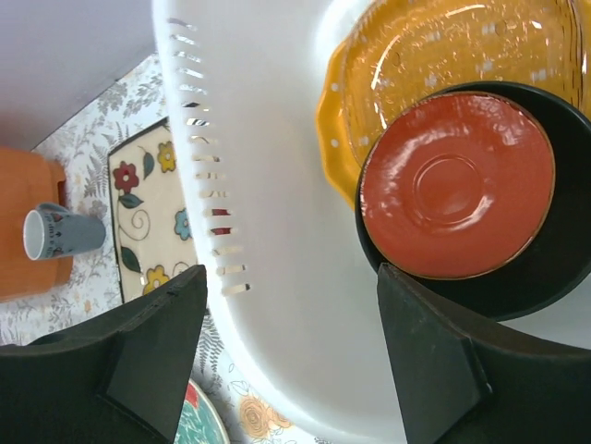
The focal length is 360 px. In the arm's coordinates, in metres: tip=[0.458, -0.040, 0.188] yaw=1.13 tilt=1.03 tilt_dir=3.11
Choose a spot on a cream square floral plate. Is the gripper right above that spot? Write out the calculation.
Cream square floral plate: at (154, 250)
Where the gripper would land: (410, 256)
Offset right in the image ≈ -0.285 m
Offset up in the image ≈ 0.000 m
Image right, in the arm's axes = (cos(yaw), sin(yaw)) = (cos(1.13), sin(1.13)) = (0.427, 0.904)
Image up, in the arm's axes = (-sin(yaw), cos(yaw)) = (-0.904, 0.427)
Move = offset right × image right + offset up × image up = -0.285 × (0.427, 0.904) + 0.000 × (-0.904, 0.427) = (-0.122, -0.258) m
Target = tip + move = (0.458, -0.040) + (-0.122, -0.258) = (0.336, -0.298) m
Distance to move = √((-0.122)² + (-0.258)²) = 0.285 m
Lined up (within 0.02 m)? 0.285 ≥ 0.02, so no
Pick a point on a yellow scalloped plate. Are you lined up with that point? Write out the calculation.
Yellow scalloped plate: at (407, 50)
Where the gripper would land: (410, 256)
Offset right in the image ≈ 0.004 m
Offset up in the image ≈ 0.158 m
Image right, in the arm's axes = (cos(yaw), sin(yaw)) = (cos(1.13), sin(1.13)) = (0.427, 0.904)
Image up, in the arm's axes = (-sin(yaw), cos(yaw)) = (-0.904, 0.427)
Move = offset right × image right + offset up × image up = 0.004 × (0.427, 0.904) + 0.158 × (-0.904, 0.427) = (-0.141, 0.071) m
Target = tip + move = (0.458, -0.040) + (-0.141, 0.071) = (0.317, 0.031) m
Distance to move = √((-0.141)² + 0.071²) = 0.158 m
Lined up (within 0.02 m)? 0.158 ≥ 0.02, so no
